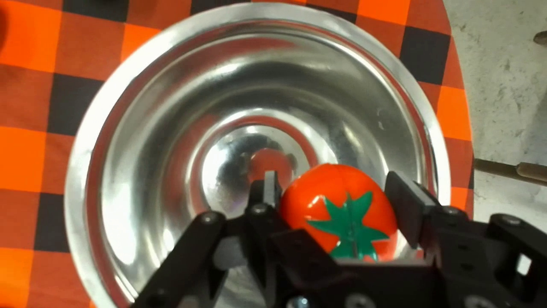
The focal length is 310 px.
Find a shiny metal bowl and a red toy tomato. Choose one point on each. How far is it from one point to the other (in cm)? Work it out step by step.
Shiny metal bowl: pixel (80, 162), depth ≈ 14.7 cm
Red toy tomato: pixel (337, 184), depth ≈ 14.6 cm
Gap across the image ≈ 12.1 cm
Depth gap = 14.7 - 14.6 = 0.1 cm
Total distance = sqrt(gap across the image^2 + depth gap^2) = sqrt(12.1^2 + 0.1^2) = 12.1 cm
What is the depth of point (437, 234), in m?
0.104
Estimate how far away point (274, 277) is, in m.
0.101
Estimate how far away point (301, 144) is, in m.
0.224
